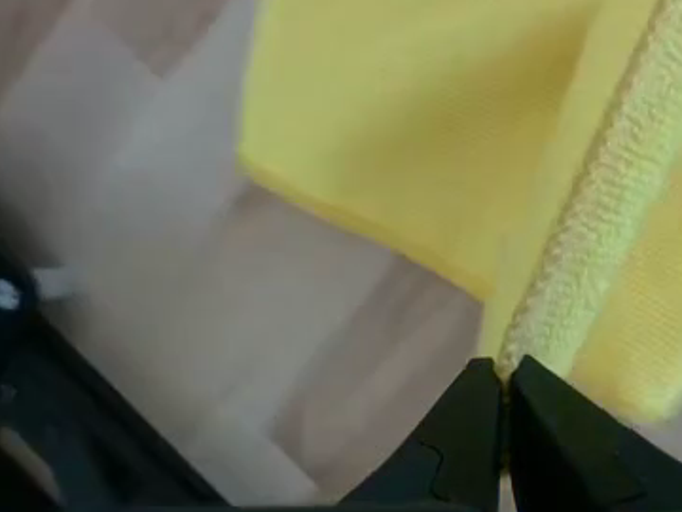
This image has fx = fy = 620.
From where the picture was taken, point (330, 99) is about 19.8 centimeters away.
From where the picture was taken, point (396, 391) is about 20.7 centimeters away.
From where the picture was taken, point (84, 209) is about 23.9 centimeters away.
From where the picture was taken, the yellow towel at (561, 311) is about 11.0 centimeters away.
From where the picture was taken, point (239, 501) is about 23.2 centimeters away.
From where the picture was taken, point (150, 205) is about 23.0 centimeters away.
